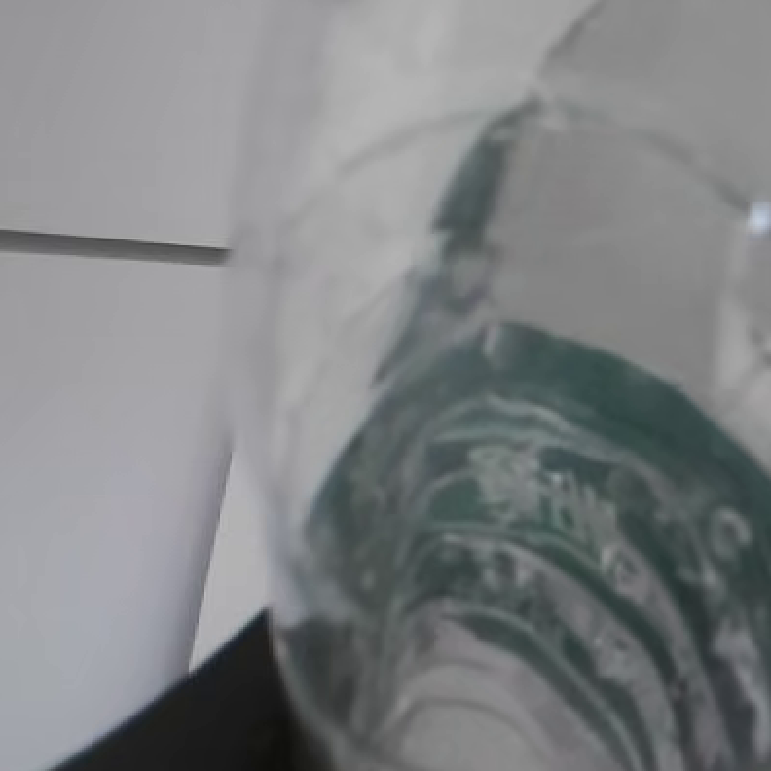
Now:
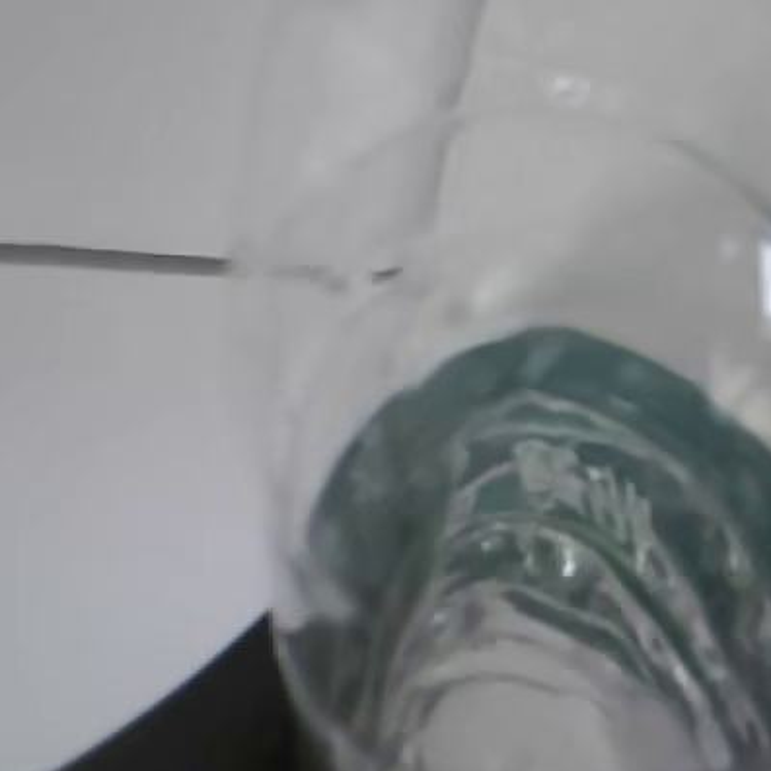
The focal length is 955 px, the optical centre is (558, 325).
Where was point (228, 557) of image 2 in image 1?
[54, 566]
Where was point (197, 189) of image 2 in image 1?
[9, 153]
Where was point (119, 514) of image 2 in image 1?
out of view
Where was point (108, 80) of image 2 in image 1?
out of view
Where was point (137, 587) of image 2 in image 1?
out of view
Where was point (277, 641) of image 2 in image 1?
on the gripper
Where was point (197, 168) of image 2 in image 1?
[8, 129]
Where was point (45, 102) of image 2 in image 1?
out of view
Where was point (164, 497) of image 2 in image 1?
out of view
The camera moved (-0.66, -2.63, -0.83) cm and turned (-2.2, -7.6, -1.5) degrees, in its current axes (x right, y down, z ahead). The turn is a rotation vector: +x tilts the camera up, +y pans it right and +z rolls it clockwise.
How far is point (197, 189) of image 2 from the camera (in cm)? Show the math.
Match in image 1: (9, 153)
Lens distortion: small
With the camera's turn undone = (9, 153) rotated by (2.2, 7.6, 1.5) degrees = (168, 115)
Parallax in y = 115 - 189 = -74 px
Pixels from centre = 115 - 325 = -210 px
Depth = (focal length × move down - pixels from centre × move ahead) / parallax = (955 × (-2.63) - (-210) × (-0.83)) / (-74) = (-2511.65 - 174.3) / (-74) = -2685.95 / (-74) = 36.3 cm
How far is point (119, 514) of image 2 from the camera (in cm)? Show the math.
Match in image 1: out of view, so can't triangulate
Depth by eye ≈ 39.2 cm
